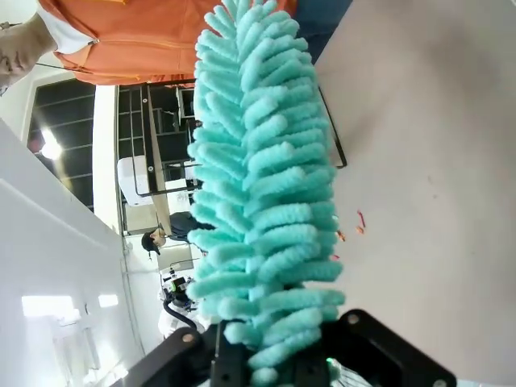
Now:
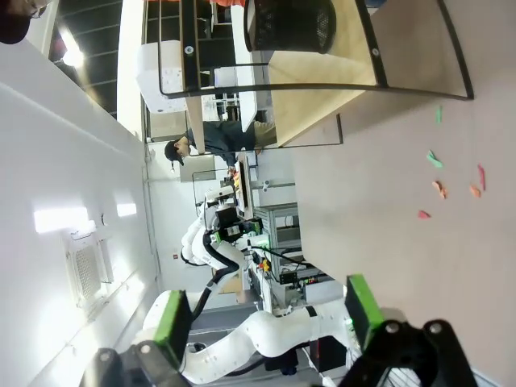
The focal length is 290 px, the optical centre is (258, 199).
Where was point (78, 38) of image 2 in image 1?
[55, 130]
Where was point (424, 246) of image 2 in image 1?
[341, 281]
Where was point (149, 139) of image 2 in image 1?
[126, 232]
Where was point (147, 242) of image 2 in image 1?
[131, 332]
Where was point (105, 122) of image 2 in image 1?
[83, 216]
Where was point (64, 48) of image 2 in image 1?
[42, 140]
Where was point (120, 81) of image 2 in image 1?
[95, 175]
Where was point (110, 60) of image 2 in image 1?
[84, 153]
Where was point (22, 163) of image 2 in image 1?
[9, 249]
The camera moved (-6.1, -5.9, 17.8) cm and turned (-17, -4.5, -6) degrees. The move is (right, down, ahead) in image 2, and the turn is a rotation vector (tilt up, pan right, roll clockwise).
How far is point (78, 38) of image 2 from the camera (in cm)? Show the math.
In image 1: (55, 130)
Lens distortion: too large to triangulate
Depth: about 457.9 cm
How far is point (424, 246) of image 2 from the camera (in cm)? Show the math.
In image 1: (341, 281)
Lens distortion: too large to triangulate
Depth: about 42.1 cm
